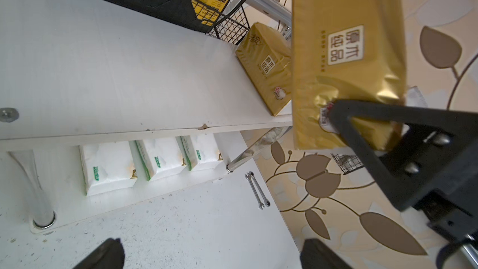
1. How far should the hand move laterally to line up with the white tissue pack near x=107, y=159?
Just about 0.209 m to the left.
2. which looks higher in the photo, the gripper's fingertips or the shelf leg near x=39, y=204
The shelf leg near x=39, y=204 is higher in the photo.
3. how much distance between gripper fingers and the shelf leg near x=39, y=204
The shelf leg near x=39, y=204 is 0.272 m away.
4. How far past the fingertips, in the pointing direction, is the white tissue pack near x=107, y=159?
0.257 m in the pointing direction.
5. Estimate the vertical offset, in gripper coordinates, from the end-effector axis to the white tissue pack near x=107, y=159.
Shift 0.112 m down.
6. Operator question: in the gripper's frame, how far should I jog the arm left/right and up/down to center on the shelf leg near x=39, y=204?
Move 0.225 m to the left and 0.091 m down.
